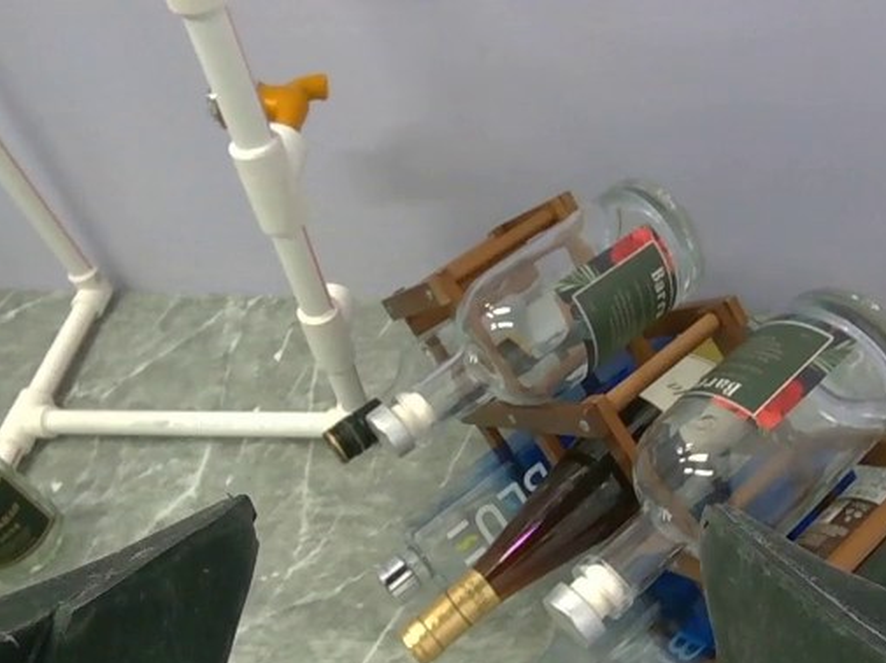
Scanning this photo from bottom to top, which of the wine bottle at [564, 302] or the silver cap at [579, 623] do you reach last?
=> the wine bottle
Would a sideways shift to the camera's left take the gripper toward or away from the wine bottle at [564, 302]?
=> away from
